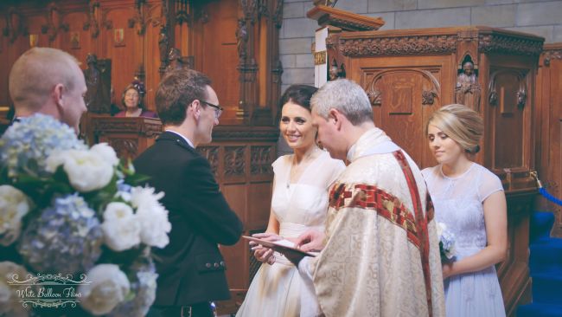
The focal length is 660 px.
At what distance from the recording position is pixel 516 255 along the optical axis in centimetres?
462

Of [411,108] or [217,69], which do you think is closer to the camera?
[411,108]

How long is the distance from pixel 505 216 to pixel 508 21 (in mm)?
3527

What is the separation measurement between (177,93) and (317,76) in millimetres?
2641

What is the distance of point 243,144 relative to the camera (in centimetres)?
649

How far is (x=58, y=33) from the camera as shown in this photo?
9039 millimetres

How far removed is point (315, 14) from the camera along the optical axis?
186 inches

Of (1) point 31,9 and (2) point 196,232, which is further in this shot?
(1) point 31,9

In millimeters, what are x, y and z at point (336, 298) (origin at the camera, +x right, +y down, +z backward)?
(199, 499, -2346)

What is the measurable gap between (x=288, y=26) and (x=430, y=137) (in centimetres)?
445

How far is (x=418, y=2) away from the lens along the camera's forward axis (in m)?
6.64

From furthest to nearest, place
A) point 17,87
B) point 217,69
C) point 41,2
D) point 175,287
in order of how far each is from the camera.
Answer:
1. point 41,2
2. point 217,69
3. point 175,287
4. point 17,87

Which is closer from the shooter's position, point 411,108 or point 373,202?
point 373,202

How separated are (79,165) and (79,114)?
50 centimetres

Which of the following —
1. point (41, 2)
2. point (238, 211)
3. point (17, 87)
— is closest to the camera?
point (17, 87)

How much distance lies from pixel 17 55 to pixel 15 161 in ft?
29.1

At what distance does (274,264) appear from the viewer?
10.5ft

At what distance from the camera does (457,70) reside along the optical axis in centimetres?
424

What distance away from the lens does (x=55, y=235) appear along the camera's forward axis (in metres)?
1.33

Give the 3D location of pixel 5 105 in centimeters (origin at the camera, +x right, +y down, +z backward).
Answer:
(-393, -76, -935)

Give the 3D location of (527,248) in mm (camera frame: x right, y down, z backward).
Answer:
(1750, 634, -4648)

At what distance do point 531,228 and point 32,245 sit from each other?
4616 millimetres

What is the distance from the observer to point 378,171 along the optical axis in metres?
2.33
